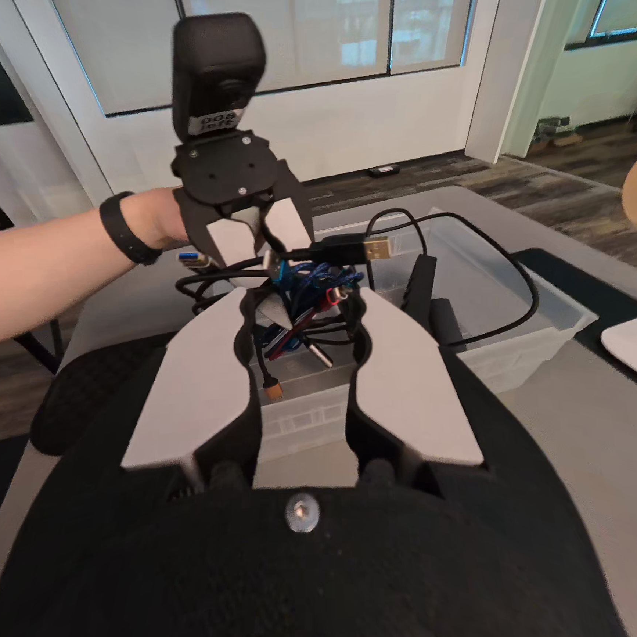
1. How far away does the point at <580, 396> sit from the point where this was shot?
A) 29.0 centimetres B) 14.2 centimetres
A
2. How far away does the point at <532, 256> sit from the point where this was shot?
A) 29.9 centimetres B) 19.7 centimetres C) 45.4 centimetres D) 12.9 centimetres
C
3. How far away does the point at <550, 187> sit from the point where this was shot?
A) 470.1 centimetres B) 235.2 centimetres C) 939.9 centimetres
B
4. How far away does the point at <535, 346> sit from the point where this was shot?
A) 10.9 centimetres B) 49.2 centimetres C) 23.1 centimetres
C
